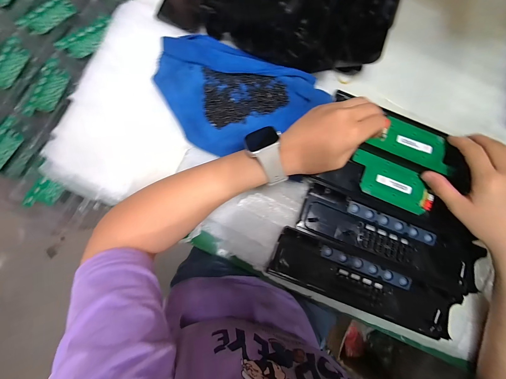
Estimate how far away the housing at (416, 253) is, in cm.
31.8
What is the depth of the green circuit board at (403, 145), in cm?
33.0
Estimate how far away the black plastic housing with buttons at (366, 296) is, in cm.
31.2
